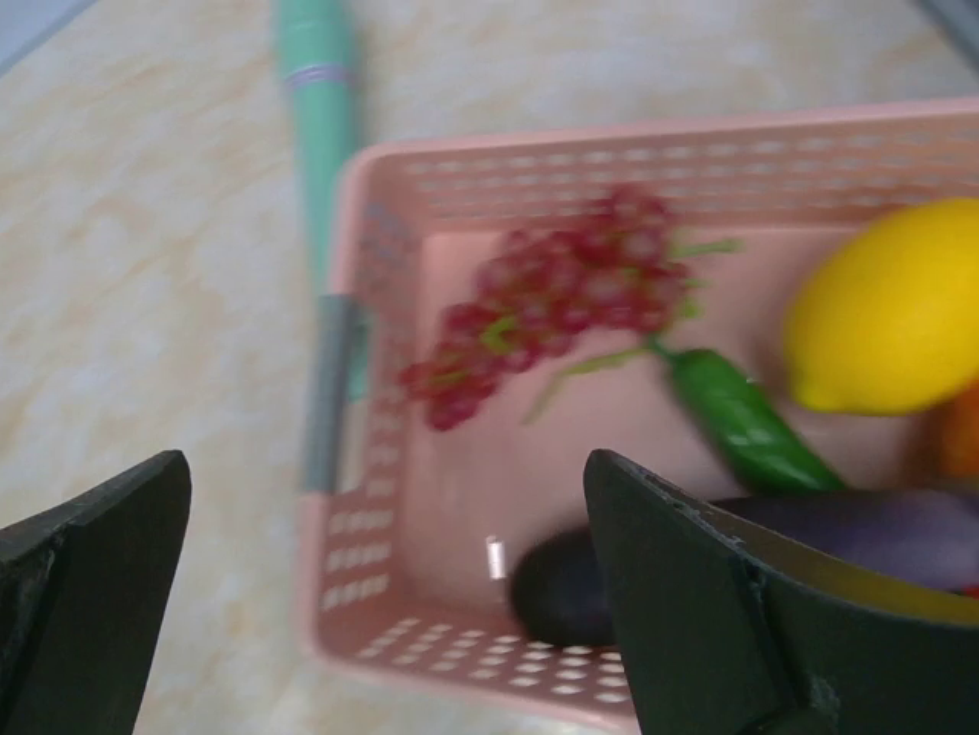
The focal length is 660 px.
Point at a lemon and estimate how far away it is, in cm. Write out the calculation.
Location: (906, 317)
Edge pixels: (887, 217), (930, 405)
Apparent size = √((930 - 887)² + (405 - 217)²) = 193 px
Physical size ≈ 6.8 cm
Distance = focal length · physical size / apparent size = 660 · 6.8 / 193 = 23.3 cm
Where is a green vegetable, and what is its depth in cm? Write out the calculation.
Location: (767, 455)
Edge pixels: (712, 445), (766, 396)
Apparent size = √((766 - 712)² + (445 - 396)²) = 73 px
Physical size ≈ 2.8 cm
Distance = focal length · physical size / apparent size = 660 · 2.8 / 73 = 25.3 cm
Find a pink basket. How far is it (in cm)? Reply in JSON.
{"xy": [774, 179], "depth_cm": 26.1}
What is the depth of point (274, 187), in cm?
39.0
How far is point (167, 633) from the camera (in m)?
0.36
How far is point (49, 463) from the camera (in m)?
0.41
